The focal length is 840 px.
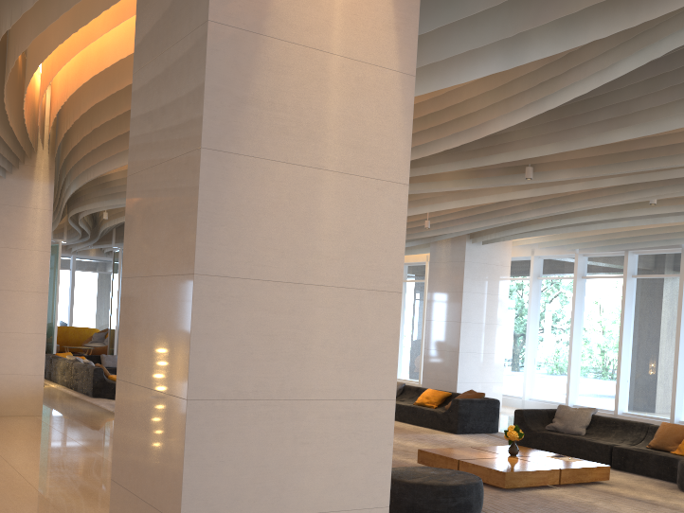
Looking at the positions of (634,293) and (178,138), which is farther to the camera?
(634,293)

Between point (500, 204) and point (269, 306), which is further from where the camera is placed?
point (500, 204)

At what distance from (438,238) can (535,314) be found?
345 centimetres

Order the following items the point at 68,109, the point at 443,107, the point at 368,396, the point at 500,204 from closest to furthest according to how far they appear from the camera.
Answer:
the point at 368,396
the point at 443,107
the point at 68,109
the point at 500,204

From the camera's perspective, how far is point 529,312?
18.9 meters

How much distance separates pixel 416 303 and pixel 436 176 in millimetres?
12500

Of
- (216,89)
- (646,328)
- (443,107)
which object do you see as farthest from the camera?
(646,328)

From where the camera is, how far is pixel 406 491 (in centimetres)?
697

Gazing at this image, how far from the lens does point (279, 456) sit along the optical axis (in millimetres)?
4432

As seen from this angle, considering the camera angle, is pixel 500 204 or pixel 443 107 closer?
pixel 443 107

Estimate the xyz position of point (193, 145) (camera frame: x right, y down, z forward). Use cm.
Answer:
(-74, -55, 439)

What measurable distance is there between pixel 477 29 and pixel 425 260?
17.0 metres

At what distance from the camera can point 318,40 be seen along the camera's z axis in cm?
465

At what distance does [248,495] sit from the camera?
4.33 meters

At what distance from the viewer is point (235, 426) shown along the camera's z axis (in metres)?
4.32

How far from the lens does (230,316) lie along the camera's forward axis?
4.33 meters

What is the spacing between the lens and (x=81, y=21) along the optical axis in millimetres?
7152

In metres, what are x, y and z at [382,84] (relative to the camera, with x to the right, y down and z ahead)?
(0.23, -0.96, 4.85)

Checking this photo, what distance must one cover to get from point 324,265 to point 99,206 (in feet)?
38.7

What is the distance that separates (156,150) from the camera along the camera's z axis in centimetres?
490

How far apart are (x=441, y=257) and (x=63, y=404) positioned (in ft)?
26.3

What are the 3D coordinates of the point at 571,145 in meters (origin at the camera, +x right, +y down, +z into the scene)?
(2.24, -1.08, 8.19)

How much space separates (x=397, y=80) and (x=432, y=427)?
9692 millimetres
